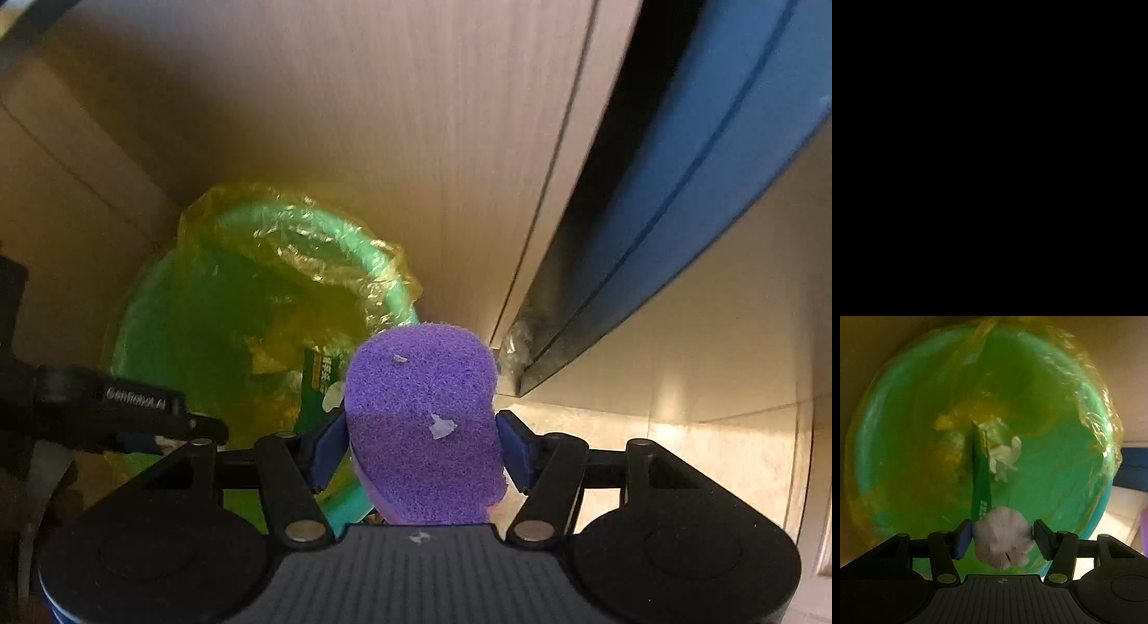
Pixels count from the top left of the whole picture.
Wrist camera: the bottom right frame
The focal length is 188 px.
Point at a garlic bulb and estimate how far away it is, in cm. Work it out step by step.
Location: (1001, 538)
Edge pixels: (974, 543), (1031, 531)
Span in pixels = sqrt((1031 - 974)^2 + (543 - 531)^2) = 58 px
Real span: about 4.1 cm
Depth = focal length * real span / span in pixels = 188 * 4.1 / 58 = 13.3 cm
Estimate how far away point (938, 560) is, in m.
0.073
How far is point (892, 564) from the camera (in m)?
0.062
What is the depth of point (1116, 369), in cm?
17.7
